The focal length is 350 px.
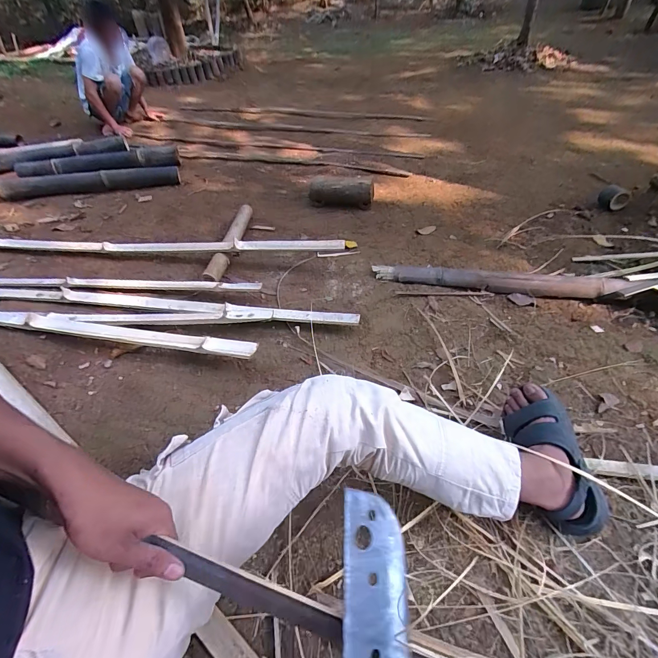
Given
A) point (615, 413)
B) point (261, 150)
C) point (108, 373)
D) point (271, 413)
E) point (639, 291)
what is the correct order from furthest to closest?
point (261, 150) → point (639, 291) → point (108, 373) → point (615, 413) → point (271, 413)

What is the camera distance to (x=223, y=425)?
482 millimetres

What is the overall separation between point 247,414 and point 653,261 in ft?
5.126

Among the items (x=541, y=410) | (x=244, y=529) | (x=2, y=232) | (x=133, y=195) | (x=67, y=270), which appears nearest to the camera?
(x=244, y=529)

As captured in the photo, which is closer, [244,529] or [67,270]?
[244,529]

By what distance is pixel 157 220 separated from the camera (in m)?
1.649

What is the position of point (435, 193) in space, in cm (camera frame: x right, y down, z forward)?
(57.1, -72.0, 187.6)

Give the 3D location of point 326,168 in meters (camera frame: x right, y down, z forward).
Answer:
(-0.010, -0.971, 2.149)

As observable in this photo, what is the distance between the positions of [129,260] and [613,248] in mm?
1919

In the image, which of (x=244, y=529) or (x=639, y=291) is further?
(x=639, y=291)

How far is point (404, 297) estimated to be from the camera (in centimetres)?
114.6

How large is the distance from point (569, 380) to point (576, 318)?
301 mm

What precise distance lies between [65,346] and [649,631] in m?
1.364

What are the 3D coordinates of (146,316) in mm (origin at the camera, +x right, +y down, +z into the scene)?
(-530, -35, 1024)

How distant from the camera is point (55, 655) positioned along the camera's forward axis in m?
0.278

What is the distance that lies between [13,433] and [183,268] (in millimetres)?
1089

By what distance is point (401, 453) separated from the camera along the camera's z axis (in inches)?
19.63

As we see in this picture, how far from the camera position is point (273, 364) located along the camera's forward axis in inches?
36.73

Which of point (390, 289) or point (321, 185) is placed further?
point (321, 185)

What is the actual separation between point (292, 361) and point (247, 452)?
50.0cm

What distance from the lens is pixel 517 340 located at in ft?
3.124

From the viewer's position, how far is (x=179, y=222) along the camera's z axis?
1.620 m

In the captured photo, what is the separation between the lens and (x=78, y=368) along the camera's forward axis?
0.942 m
